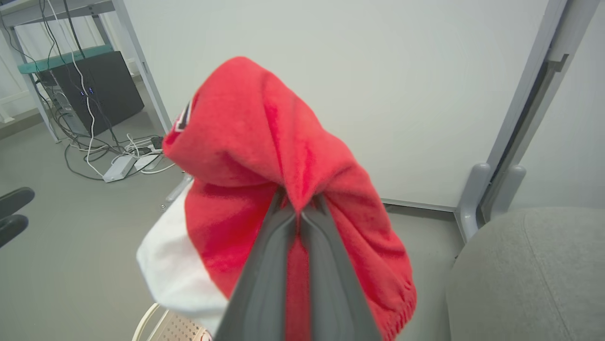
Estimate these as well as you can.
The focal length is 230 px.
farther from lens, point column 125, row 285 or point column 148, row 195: point column 148, row 195
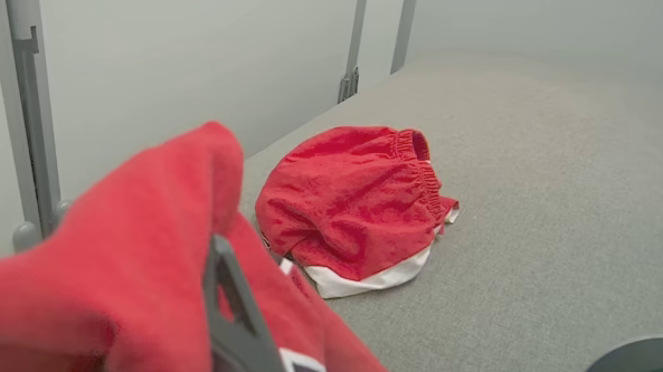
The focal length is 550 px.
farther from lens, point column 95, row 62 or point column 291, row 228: point column 95, row 62
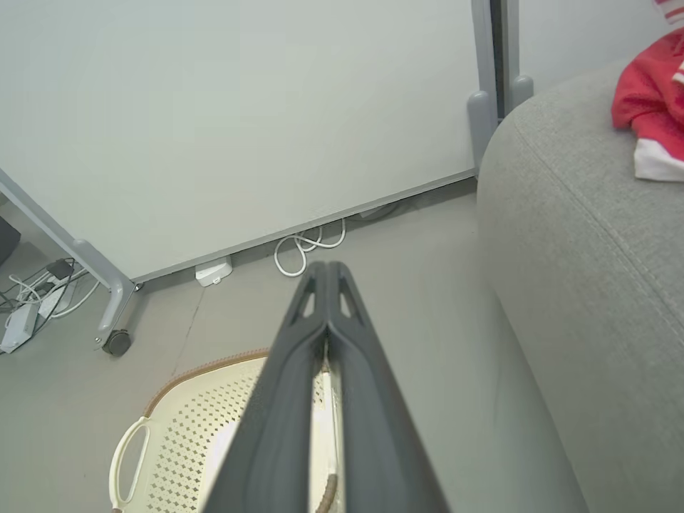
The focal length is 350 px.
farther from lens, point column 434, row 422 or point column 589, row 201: point column 434, row 422
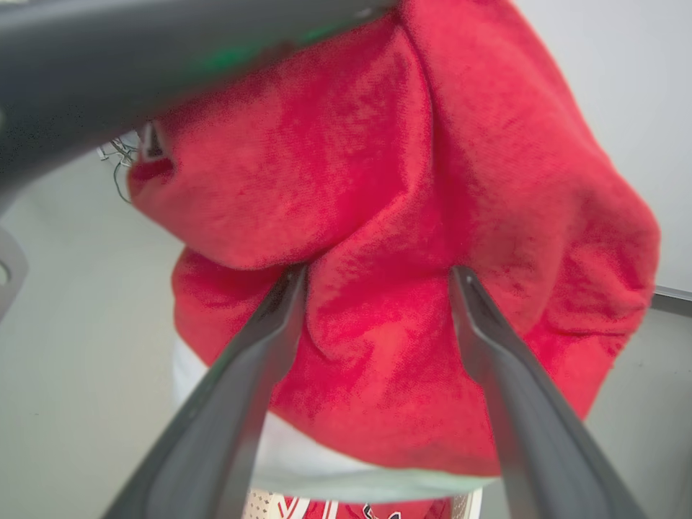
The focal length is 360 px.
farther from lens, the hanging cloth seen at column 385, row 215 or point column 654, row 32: point column 654, row 32
